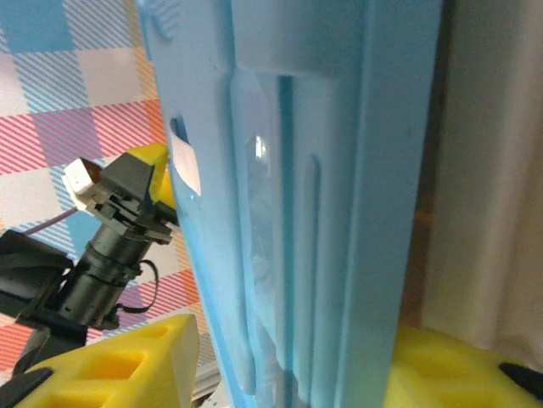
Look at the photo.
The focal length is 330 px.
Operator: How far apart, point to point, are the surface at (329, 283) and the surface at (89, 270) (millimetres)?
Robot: ~348 mm
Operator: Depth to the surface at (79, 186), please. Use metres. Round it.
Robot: It's roughly 0.36 m from the lens.
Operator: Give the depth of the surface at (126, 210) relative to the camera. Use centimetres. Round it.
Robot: Maybe 32 cm.
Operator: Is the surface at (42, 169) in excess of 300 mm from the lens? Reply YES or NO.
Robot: YES
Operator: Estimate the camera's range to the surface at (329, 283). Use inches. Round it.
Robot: Estimated at 2 in.
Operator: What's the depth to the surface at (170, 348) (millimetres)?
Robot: Roughly 70 mm.
